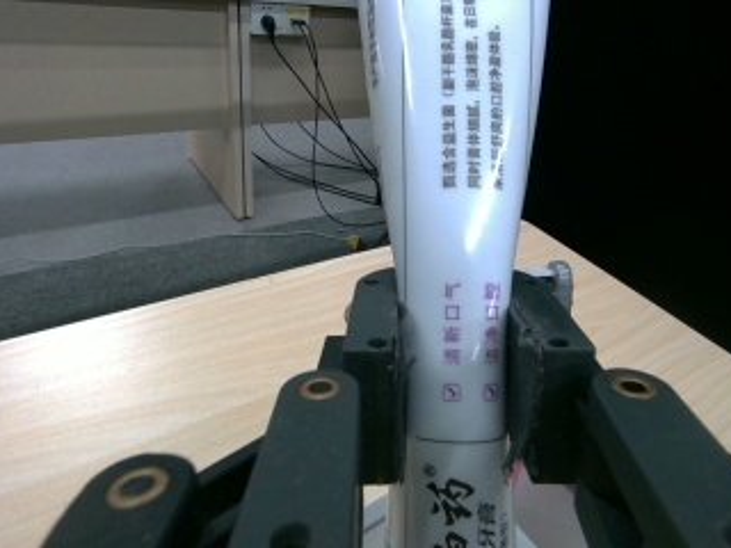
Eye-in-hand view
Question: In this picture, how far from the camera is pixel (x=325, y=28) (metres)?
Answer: Roughly 1.48 m from the viewpoint.

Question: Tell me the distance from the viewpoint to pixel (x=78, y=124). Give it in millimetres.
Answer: It's about 1308 mm away.

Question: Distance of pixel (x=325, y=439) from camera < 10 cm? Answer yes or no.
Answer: Yes.

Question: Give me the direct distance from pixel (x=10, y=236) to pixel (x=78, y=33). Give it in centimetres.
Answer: My estimate is 64 cm.

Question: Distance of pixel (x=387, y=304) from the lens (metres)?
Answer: Depth: 0.09 m.

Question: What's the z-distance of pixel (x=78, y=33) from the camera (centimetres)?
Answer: Approximately 121 cm.

